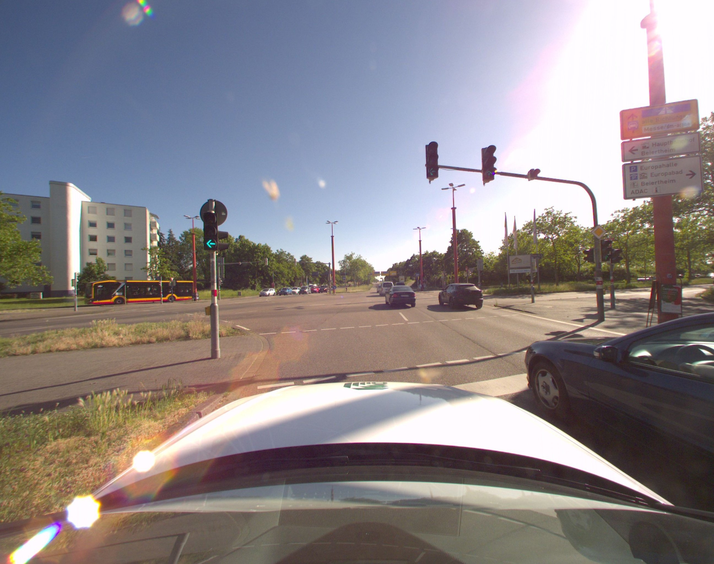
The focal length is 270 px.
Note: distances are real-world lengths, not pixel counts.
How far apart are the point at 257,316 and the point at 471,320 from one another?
33.3ft

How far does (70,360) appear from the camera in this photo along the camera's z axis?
20.3ft

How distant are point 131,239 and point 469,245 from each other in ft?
240

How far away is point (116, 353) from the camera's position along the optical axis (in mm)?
6708

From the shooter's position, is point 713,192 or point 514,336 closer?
point 514,336

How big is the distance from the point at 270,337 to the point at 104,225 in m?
67.7

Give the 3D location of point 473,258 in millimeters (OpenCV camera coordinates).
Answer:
(25812, -4937, 61625)

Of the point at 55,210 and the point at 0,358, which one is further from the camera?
the point at 55,210

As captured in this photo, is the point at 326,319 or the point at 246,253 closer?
the point at 326,319

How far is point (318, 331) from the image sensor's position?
9.07m

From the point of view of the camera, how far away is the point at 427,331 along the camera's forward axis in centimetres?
864

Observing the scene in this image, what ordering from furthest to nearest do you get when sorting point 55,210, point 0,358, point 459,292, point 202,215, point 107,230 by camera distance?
1. point 107,230
2. point 55,210
3. point 459,292
4. point 0,358
5. point 202,215

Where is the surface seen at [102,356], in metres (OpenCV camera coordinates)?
(-6.24, 1.79, 6.42)

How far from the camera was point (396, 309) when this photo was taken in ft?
52.7

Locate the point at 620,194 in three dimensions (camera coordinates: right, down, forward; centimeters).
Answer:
(848, -277, 878)

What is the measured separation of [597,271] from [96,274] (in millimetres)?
101988

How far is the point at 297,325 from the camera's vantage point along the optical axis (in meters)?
10.4

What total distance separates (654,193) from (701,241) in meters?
24.0

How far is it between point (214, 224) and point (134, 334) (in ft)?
17.7

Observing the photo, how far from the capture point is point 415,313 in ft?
44.5

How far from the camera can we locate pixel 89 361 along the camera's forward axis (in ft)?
19.6

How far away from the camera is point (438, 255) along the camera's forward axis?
232 ft

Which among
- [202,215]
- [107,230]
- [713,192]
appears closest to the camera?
[202,215]
